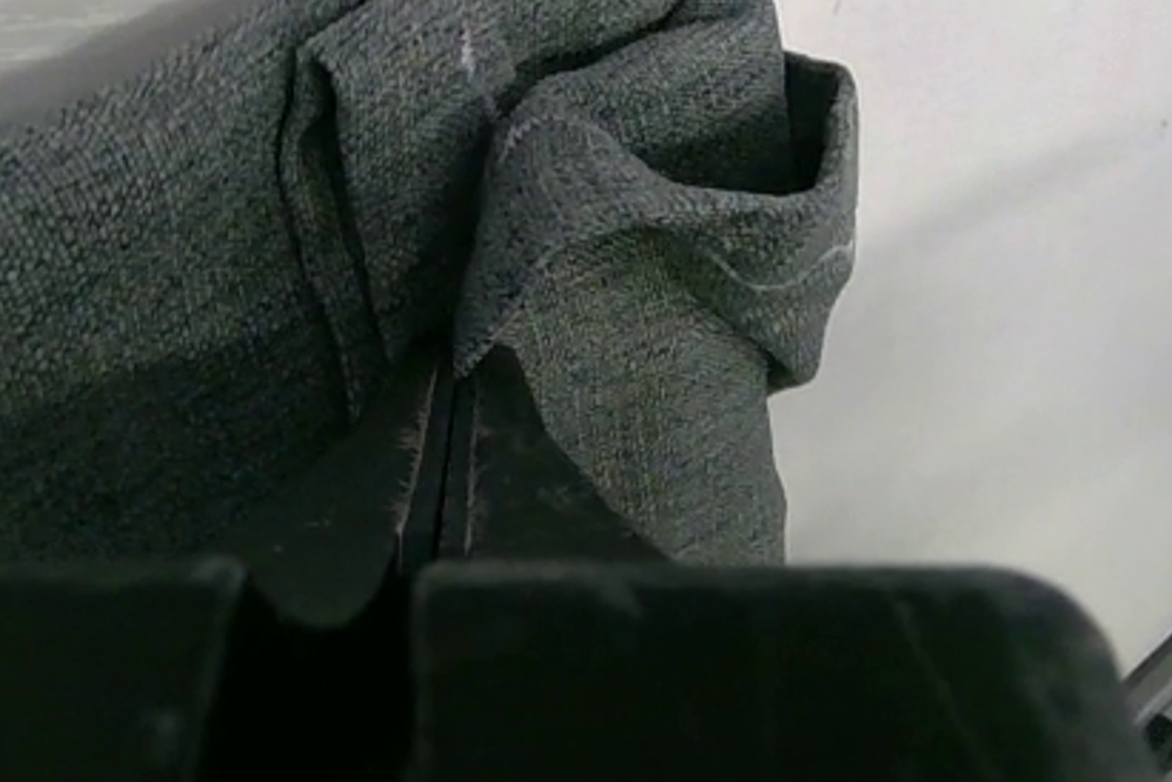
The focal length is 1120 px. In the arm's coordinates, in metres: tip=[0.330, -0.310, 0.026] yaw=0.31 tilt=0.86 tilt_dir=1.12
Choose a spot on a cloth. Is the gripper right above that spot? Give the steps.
Cloth: at (528, 124)
Where the gripper would land: (400, 326)
Error right in the image ≈ 0.004 m
Error up in the image ≈ 0.033 m
Image right, in the arm's axes = (cos(yaw), sin(yaw)) = (cos(0.31), sin(0.31)) = (0.952, 0.305)
Image up, in the arm's axes = (-sin(yaw), cos(yaw)) = (-0.305, 0.952)
Move = error right · image right + error up · image up = 0.004 · (0.952, 0.305) + 0.033 · (-0.305, 0.952) = (-0.006, 0.033) m
Target = tip + move = (0.330, -0.310) + (-0.006, 0.033) = (0.324, -0.277) m
Length of the move = √((-0.006)² + 0.033²) = 0.034 m
Lined up (within 0.02 m)? 0.034 ≥ 0.02, so no
